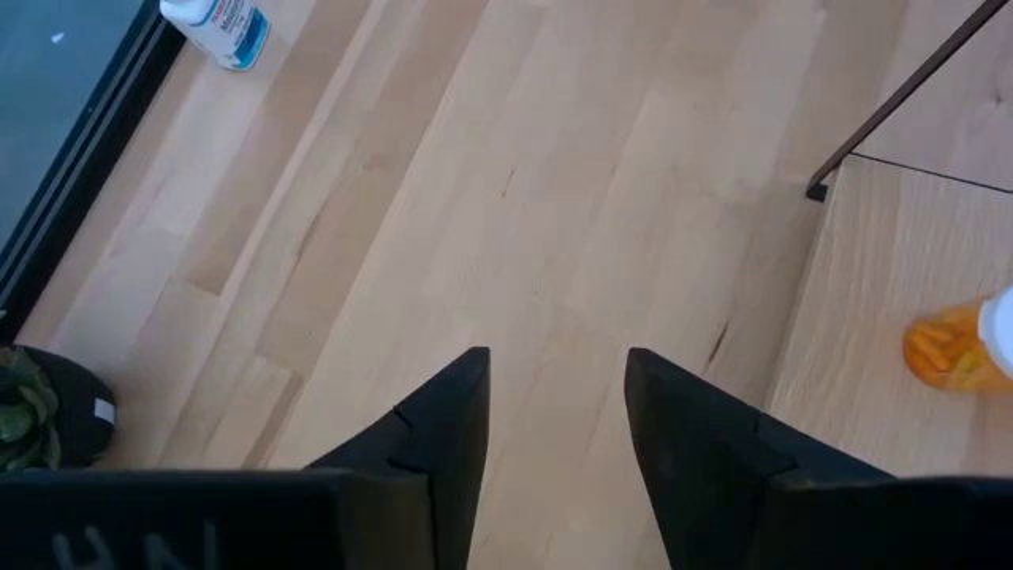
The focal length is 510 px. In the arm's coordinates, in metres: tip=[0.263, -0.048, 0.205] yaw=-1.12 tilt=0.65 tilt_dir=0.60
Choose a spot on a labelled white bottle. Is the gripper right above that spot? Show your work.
Labelled white bottle: at (223, 24)
Where the gripper would land: (569, 420)
Offset right in the image ≈ -0.247 m
Offset up in the image ≈ 0.287 m
Image right, in the arm's axes = (cos(yaw), sin(yaw)) = (cos(-1.12), sin(-1.12)) = (0.436, -0.900)
Image up, in the arm's axes = (-sin(yaw), cos(yaw)) = (0.900, 0.436)
Move = offset right × image right + offset up × image up = -0.247 × (0.436, -0.900) + 0.287 × (0.900, 0.436) = (0.151, 0.347) m
Goal = tip + move = (0.263, -0.048) + (0.151, 0.347) = (0.414, 0.299) m
Distance to move = √(0.151² + 0.347²) = 0.378 m
Lined up (within 0.02 m)? 0.378 ≥ 0.02, so no
